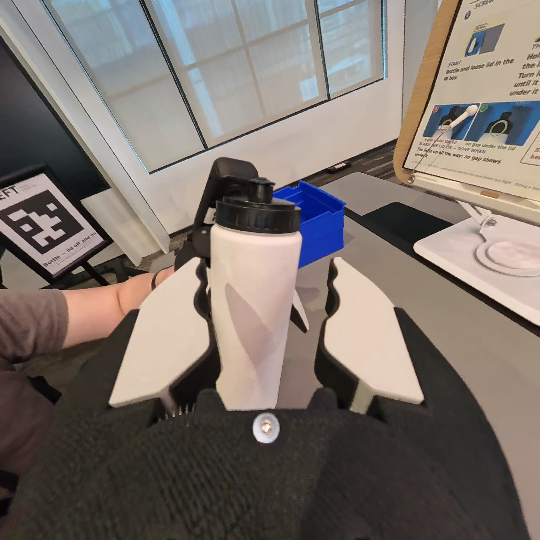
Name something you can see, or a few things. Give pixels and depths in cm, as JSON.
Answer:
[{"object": "stand", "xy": [473, 96], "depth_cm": 26.0}, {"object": "grey worktop", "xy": [438, 336], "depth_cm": 28.9}]

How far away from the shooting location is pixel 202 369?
0.229ft

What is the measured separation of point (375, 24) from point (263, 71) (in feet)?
4.270

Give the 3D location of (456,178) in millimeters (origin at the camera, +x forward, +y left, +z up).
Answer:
(282, -233, 114)

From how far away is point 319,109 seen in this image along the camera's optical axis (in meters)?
2.640

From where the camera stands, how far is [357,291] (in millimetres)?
99

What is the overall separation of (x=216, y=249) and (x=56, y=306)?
1.277ft

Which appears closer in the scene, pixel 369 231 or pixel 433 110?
pixel 433 110

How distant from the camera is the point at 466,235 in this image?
0.397 metres

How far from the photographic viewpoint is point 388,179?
2.313 metres

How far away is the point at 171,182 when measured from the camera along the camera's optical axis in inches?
103.22

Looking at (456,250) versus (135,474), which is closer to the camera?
(135,474)

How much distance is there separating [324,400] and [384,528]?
0.023 metres

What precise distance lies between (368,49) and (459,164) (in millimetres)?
3327

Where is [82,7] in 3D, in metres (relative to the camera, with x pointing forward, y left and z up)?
(1.860, 1.539, 2.153)

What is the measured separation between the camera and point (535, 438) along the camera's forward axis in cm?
19.8

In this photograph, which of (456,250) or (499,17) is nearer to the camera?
(499,17)

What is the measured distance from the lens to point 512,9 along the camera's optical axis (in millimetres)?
221
